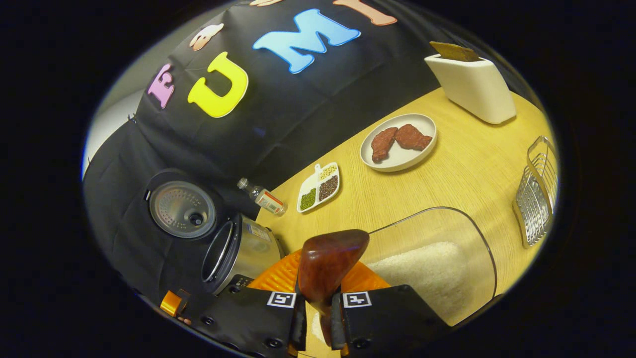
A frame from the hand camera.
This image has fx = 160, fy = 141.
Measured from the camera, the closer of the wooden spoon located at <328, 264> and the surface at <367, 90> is the wooden spoon located at <328, 264>.
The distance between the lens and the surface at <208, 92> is 43.9 centimeters.
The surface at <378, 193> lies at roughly 31.9 centimeters from the camera.
